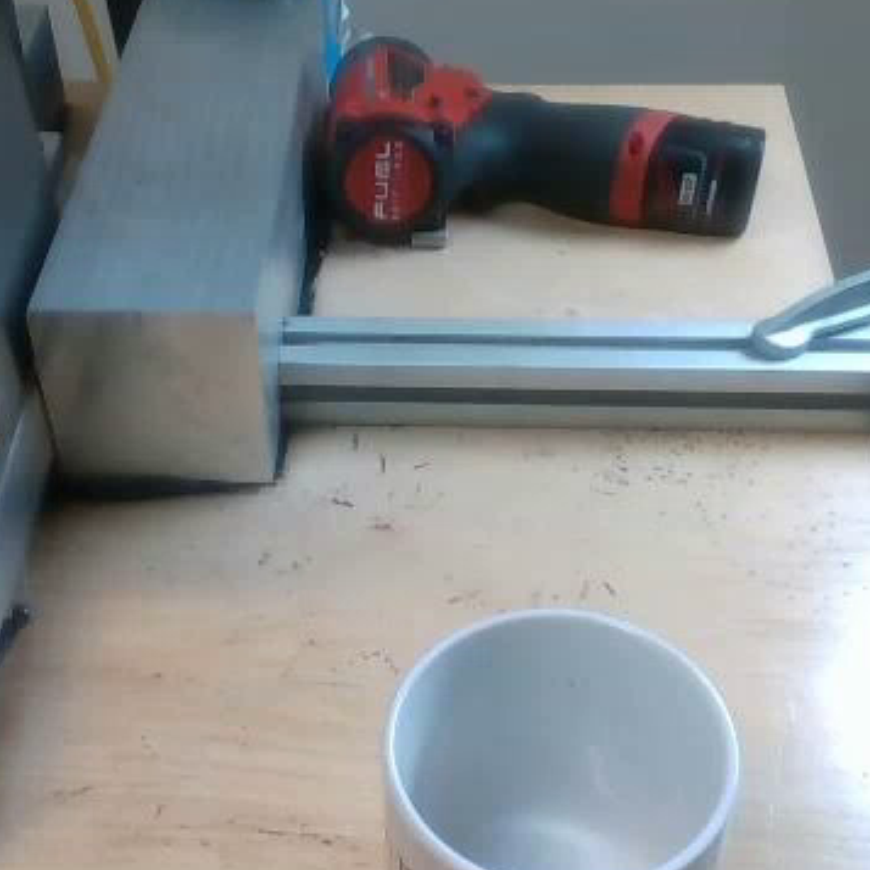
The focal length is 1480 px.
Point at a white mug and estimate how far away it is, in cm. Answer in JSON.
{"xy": [564, 790], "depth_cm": 42.8}
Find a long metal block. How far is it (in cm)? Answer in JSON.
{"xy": [169, 264], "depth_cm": 52.4}
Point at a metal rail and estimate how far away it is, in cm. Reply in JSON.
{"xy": [595, 364], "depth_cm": 56.1}
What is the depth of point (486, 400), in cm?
57.2
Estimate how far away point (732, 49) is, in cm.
129.9
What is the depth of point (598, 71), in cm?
131.8
